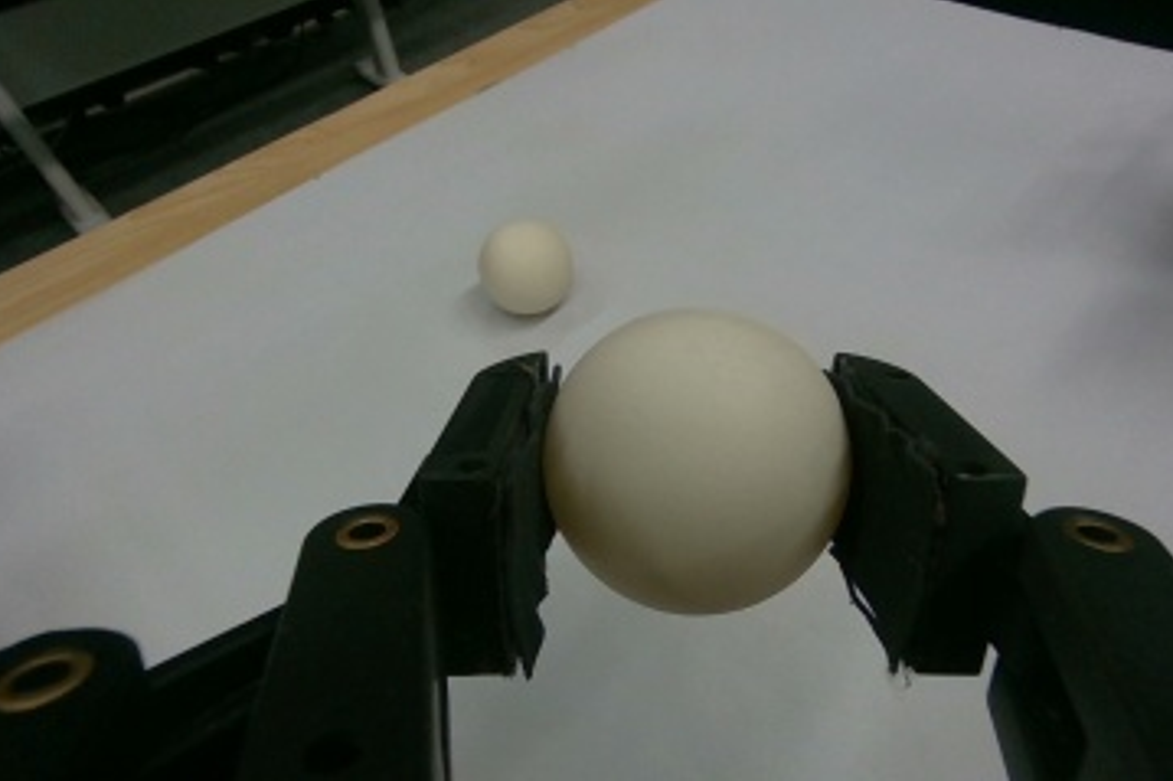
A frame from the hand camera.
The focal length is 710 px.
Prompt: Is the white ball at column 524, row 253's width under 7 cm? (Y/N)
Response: Y

